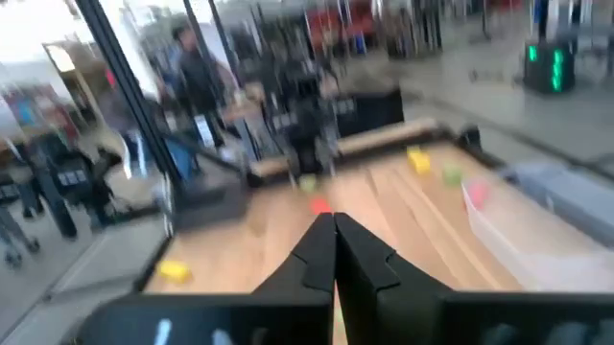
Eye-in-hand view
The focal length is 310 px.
how far is the surface at [349, 222] from the surface at [460, 122] in real life
In m, please. 3.489 metres
Which has more distance from the camera: the surface at [330, 36] or the surface at [75, 149]? the surface at [330, 36]
Check: the surface at [281, 243] nearer than 0.8 metres to camera? yes
Range to the surface at [460, 122]? In m, please. 3.164 metres
Depth of the surface at [503, 30] from the viewer? In m, please. 5.263 metres
the camera and the surface at [349, 222] less than 0.05 metres apart? no
What is the distance between the camera and the surface at [460, 164]? In m, please. 0.692 metres
